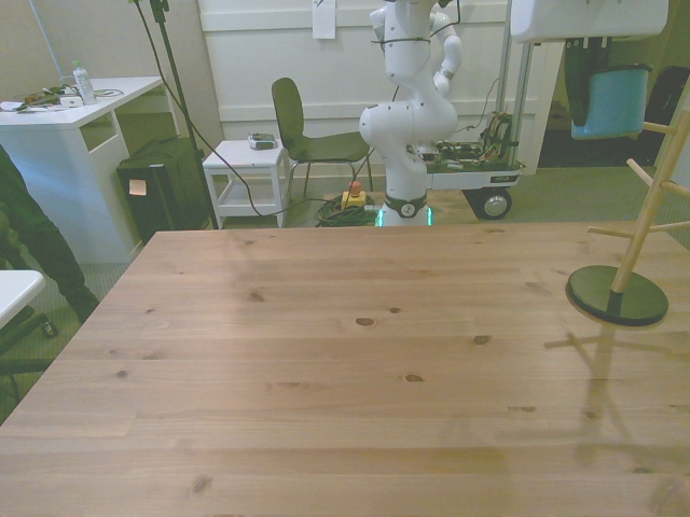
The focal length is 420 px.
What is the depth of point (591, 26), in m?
0.493
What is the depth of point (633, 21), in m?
0.505
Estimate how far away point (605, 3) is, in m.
0.490
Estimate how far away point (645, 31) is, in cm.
52.1
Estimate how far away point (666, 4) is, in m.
0.511
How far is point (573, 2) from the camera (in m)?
0.479
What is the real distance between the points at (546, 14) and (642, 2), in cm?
13.3
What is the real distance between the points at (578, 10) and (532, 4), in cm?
6.3
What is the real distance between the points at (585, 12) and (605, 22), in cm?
3.0
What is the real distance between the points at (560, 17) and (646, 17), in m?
0.123
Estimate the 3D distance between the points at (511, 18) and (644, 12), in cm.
16.3
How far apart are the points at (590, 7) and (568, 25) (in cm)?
3.3
